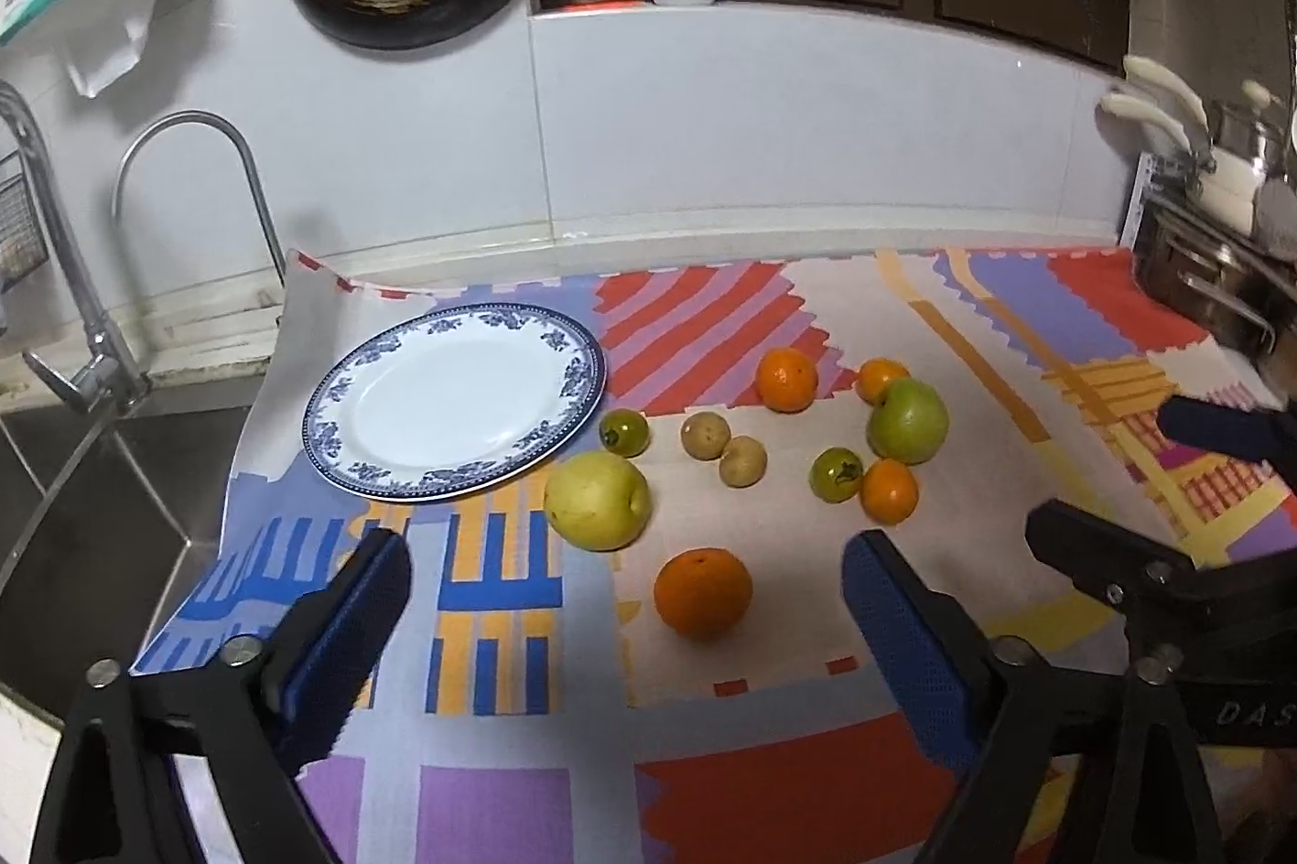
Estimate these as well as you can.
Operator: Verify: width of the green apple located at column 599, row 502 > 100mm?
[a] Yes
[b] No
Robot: [b] No
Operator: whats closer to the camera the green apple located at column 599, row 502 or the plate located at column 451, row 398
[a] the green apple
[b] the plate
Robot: [a] the green apple
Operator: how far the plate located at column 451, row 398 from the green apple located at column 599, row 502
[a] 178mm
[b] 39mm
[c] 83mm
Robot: [a] 178mm
